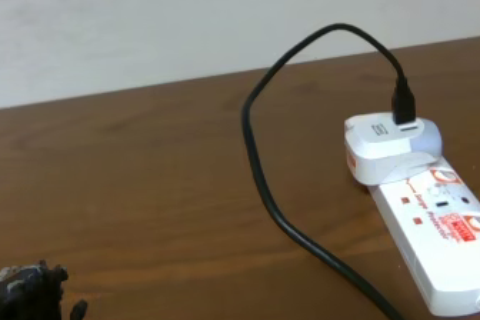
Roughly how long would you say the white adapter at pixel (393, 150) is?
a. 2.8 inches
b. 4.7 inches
a. 2.8 inches
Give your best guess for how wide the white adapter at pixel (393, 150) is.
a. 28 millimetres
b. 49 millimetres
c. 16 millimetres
b. 49 millimetres
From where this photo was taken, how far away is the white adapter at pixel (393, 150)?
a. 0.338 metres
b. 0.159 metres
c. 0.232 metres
a. 0.338 metres
